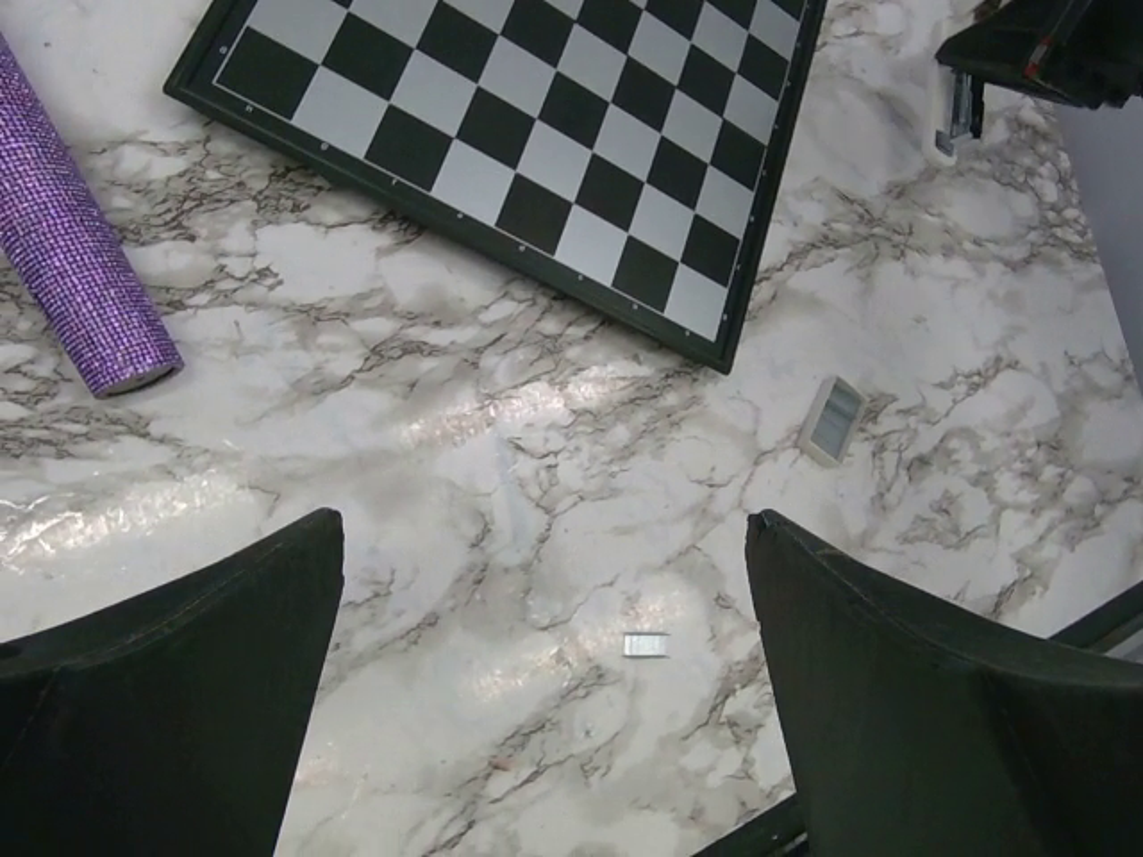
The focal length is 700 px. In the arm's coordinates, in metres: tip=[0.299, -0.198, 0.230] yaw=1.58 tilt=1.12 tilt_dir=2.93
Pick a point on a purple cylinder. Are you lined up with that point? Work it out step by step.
Purple cylinder: at (58, 240)
Going straight down, the gripper lands at: (388, 553)
Offset right in the picture ≈ -0.141 m
Offset up in the picture ≈ 0.119 m
Picture right, in the arm's axes = (cos(yaw), sin(yaw)) = (cos(1.58), sin(1.58)) = (-0.009, 1.000)
Picture up, in the arm's axes = (-sin(yaw), cos(yaw)) = (-1.000, -0.009)
Move = offset right × picture right + offset up × picture up = -0.141 × (-0.009, 1.000) + 0.119 × (-1.000, -0.009) = (-0.118, -0.142) m
Target = tip + move = (0.299, -0.198) + (-0.118, -0.142) = (0.181, -0.340) m
Length of the move = √((-0.118)² + (-0.142)²) = 0.185 m
Lined up (within 0.02 m)? 0.185 ≥ 0.02, so no
